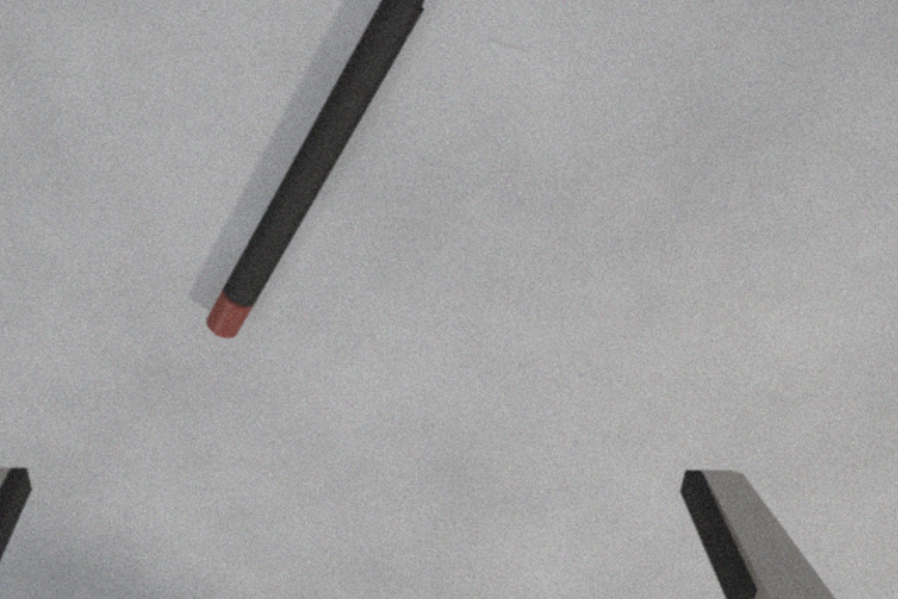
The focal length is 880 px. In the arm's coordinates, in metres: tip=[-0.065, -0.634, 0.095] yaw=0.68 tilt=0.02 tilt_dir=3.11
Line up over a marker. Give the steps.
Marker: at (328, 136)
Where the gripper would land: (366, 101)
Offset right in the image ≈ -0.010 m
Offset up in the image ≈ -0.010 m
Image right, in the arm's axes = (cos(yaw), sin(yaw)) = (cos(0.68), sin(0.68)) = (0.778, 0.629)
Image up, in the arm's axes = (-sin(yaw), cos(yaw)) = (-0.629, 0.778)
Move = offset right * image right + offset up * image up = -0.010 * (0.778, 0.629) + (-0.010) * (-0.629, 0.778) = (-0.001, -0.014) m
Target = tip + move = (-0.065, -0.634) + (-0.001, -0.014) = (-0.066, -0.648) m
Length of the move = sqrt((-0.001)^2 + (-0.014)^2) = 0.014 m
Lined up before the move (within 0.02 m)? 0.014 < 0.02, so yes
